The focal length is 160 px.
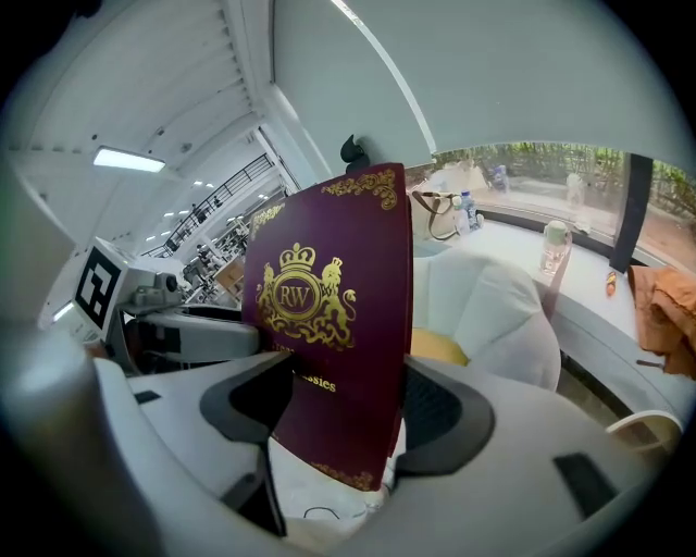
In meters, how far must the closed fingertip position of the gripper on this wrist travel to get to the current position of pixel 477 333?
0.62

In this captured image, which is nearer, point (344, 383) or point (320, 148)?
point (344, 383)

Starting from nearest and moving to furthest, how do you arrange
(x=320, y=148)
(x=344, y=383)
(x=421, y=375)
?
(x=421, y=375) → (x=344, y=383) → (x=320, y=148)

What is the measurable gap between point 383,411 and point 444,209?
97.7 cm

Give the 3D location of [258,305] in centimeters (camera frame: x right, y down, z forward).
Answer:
(-6.7, 2.3, 11.7)

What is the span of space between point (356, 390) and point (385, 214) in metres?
0.10

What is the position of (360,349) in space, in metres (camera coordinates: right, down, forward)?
(0.008, 0.039, 0.082)

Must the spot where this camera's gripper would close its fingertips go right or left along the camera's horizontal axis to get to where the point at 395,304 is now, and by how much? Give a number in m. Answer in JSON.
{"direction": "right", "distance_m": 0.032}

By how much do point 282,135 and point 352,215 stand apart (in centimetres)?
312.3

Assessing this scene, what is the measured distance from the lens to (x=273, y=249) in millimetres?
112

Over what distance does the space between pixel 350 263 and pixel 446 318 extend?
28.05 inches

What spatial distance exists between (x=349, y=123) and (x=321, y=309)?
1.53 meters

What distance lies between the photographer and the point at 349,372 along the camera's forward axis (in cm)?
8.3

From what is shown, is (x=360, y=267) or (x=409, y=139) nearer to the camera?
(x=360, y=267)

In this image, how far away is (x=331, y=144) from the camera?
1.50m

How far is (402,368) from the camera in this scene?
75mm

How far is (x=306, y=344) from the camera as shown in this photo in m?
0.10

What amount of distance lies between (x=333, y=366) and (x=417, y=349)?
68.0cm

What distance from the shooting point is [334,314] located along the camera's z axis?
0.294 ft

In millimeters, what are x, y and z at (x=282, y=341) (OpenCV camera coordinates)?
(-43, 44, 104)

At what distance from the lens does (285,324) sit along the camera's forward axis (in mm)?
103

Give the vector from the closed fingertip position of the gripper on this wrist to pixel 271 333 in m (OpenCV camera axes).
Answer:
(-0.046, -0.012, 0.002)

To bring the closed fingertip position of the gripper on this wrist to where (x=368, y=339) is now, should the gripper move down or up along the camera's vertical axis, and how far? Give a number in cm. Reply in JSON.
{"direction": "up", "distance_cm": 2.0}

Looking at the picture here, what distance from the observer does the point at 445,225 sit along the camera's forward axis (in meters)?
0.78

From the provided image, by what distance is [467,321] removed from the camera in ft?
1.75

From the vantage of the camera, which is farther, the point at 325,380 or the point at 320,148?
the point at 320,148

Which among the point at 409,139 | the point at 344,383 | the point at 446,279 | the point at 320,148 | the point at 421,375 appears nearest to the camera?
the point at 421,375
